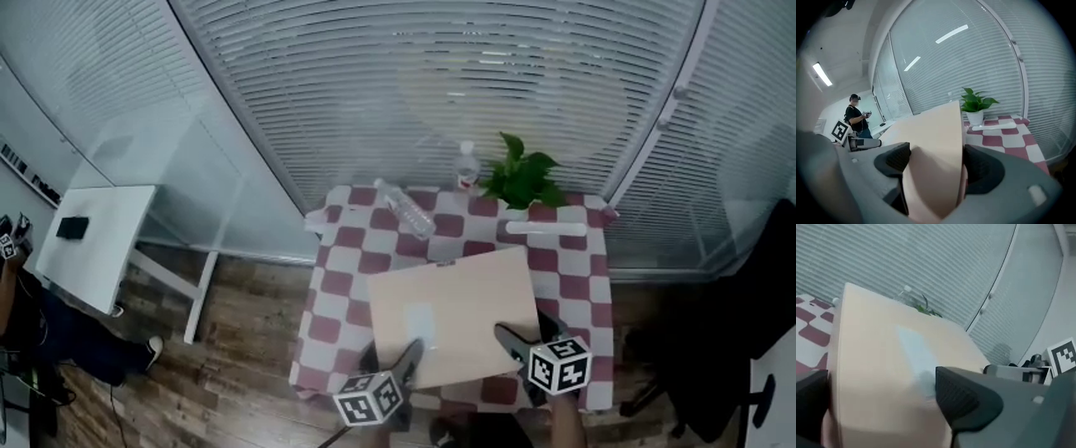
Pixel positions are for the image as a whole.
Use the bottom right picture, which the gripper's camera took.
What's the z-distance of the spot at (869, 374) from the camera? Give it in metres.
Maybe 0.078 metres.
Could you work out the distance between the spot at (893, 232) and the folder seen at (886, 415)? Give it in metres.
Straight line: 0.588 metres.
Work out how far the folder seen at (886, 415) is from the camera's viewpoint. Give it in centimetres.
The camera is 6.9 centimetres from the folder seen at (886, 415).
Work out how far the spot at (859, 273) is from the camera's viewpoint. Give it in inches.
That's 15.9 inches.
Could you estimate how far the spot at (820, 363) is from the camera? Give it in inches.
It's about 7.4 inches away.
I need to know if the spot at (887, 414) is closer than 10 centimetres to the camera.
yes
